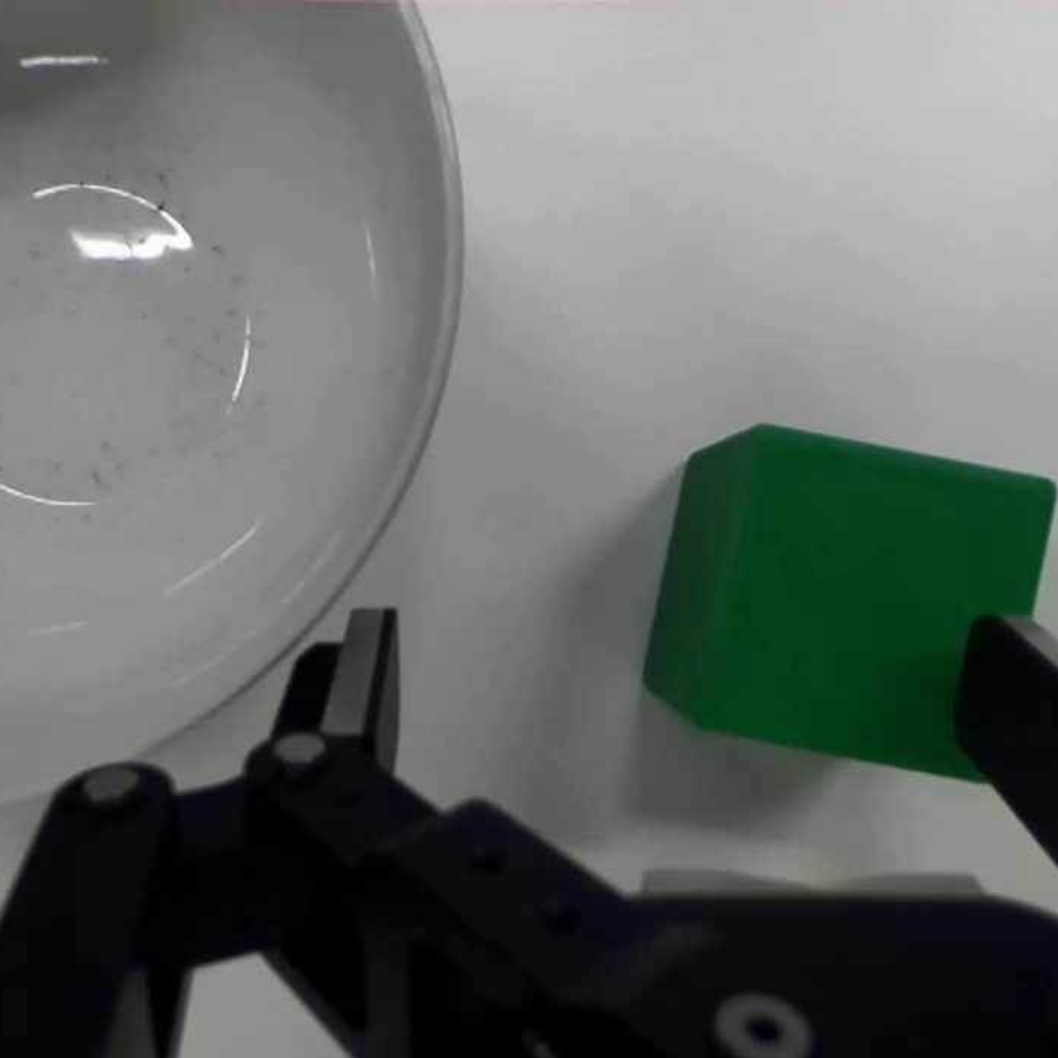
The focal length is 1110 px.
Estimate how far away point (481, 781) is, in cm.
22.7
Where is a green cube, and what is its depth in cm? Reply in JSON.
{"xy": [856, 544], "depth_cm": 17.4}
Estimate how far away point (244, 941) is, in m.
0.12
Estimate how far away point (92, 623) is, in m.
0.20
